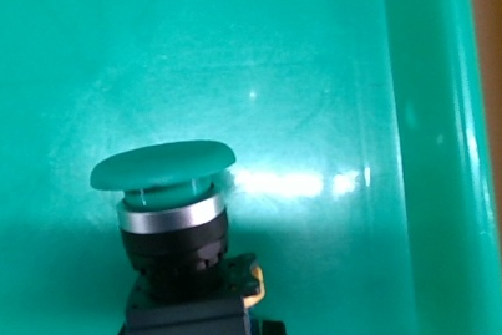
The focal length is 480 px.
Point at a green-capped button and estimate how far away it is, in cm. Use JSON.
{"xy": [165, 176], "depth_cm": 12.3}
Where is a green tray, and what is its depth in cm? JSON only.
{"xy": [40, 26], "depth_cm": 17.9}
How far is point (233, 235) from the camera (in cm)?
17.4
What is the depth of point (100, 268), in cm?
17.2
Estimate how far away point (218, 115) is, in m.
0.18
